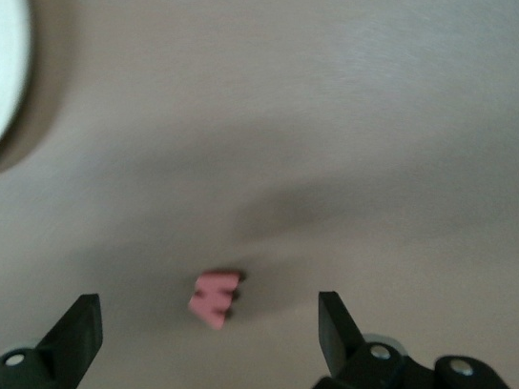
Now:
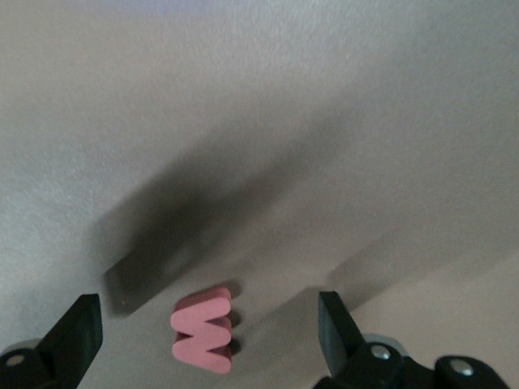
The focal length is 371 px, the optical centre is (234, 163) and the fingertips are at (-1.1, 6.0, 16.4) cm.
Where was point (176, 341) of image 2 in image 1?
[192, 298]
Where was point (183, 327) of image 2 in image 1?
[201, 291]
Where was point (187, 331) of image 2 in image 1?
[203, 294]
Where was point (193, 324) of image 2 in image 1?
[208, 291]
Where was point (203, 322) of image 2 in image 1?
[216, 291]
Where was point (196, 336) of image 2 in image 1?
[207, 298]
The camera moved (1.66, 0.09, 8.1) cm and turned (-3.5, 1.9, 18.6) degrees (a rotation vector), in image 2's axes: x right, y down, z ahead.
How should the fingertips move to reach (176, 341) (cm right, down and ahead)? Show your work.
Same point in image 1: (192, 298)
Lens distortion: small
Without the rotation = (192, 298) rotated by (3.5, -1.9, -18.6) degrees = (222, 282)
Parallax in y = 282 − 341 = -59 px
Pixels from centre = 282 − 163 = 119 px
Depth = (focal length × move down − pixels from centre × move ahead) ÷ parallax = (371 × 0.09 − 119 × 8.1) ÷ (-59) = (33.39 − 963.9) ÷ (-59) = -930.51 ÷ (-59) = 15.8 cm
Right of the camera = (x − centre x) × depth ÷ focal length = (176 − 234) × 15.8 ÷ 371 = -2.5 cm
Down from the camera = (y − centre y) × depth ÷ focal length = (341 − 163) × 15.8 ÷ 371 = 7.6 cm
Offset = (right, down, depth) − fingertips = (-2.5, 7.6, 15.8) − (-1.1, 6.0, 16.4) = (-1.4, 1.6, -0.6) cm
Is that point where the fingertips would close? maybe
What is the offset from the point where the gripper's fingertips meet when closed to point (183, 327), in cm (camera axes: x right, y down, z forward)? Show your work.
Same point in image 1: (201, 291)
Lens distortion: small
Without the rotation = (201, 291) rotated by (3.5, -1.9, -18.6) degrees = (228, 272)
Parallax in y = 272 − 327 = -55 px
Pixels from centre = 272 − 163 = 109 px
Depth = (focal length × move down − pixels from centre × move ahead) ÷ parallax = (371 × 0.09 − 109 × 8.1) ÷ (-55) = (33.39 − 882.9) ÷ (-55) = -849.51 ÷ (-55) = 15.4 cm
Right of the camera = (x − centre x) × depth ÷ focal length = (183 − 234) × 15.4 ÷ 371 = -2.1 cm
Down from the camera = (y − centre y) × depth ÷ focal length = (327 − 163) × 15.4 ÷ 371 = 6.8 cm
Offset = (right, down, depth) − fingertips = (-2.1, 6.8, 15.4) − (-1.1, 6.0, 16.4) = (-1.0, 0.8, -1.0) cm
Is that point where the fingertips would close? yes
